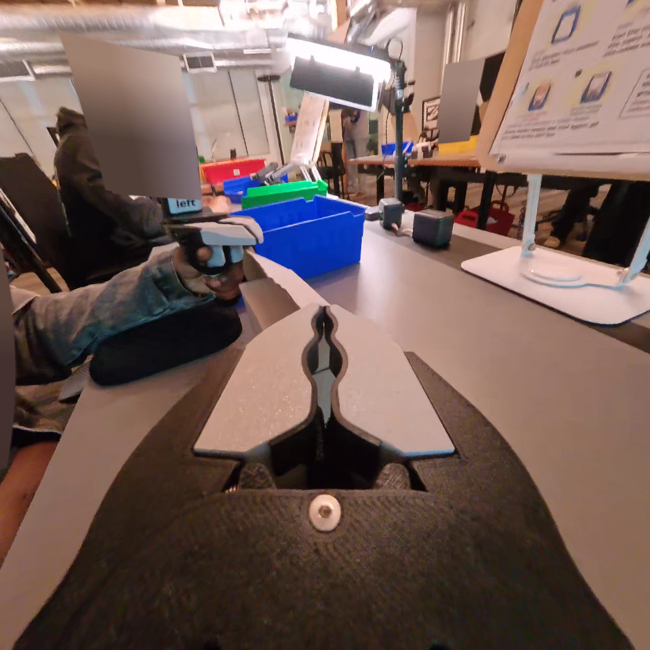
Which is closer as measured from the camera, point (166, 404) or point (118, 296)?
point (166, 404)

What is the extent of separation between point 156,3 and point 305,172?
18.905 feet

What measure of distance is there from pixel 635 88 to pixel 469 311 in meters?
0.27

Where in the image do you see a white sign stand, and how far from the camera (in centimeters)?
[562, 281], 39.1 centimeters

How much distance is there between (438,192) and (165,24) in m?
5.33

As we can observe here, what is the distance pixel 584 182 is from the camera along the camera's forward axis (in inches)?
54.75

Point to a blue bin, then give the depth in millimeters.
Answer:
(316, 235), 467 millimeters

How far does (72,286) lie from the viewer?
0.95 metres

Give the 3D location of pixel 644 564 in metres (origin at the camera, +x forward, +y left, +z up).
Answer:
(0.152, -0.178, -0.134)

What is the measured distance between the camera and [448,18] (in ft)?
14.50

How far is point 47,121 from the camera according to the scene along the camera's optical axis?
15.462 ft

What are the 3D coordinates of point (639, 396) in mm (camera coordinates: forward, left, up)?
(238, -275, -62)

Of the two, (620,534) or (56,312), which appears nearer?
(620,534)

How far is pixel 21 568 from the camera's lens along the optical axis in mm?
181

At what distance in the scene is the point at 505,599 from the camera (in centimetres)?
4.1

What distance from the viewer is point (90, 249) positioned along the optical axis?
0.96 metres

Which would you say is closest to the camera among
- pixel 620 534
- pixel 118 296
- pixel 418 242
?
pixel 620 534

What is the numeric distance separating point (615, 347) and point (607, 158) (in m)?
0.20

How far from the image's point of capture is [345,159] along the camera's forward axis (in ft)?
12.75
